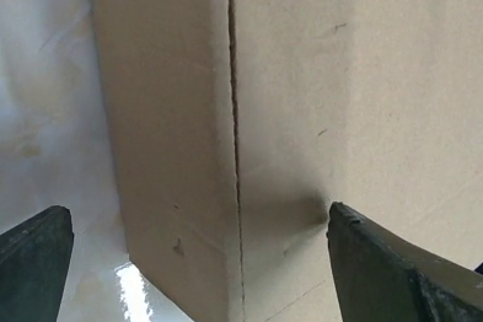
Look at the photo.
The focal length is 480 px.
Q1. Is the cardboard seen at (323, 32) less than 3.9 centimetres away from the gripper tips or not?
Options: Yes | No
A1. No

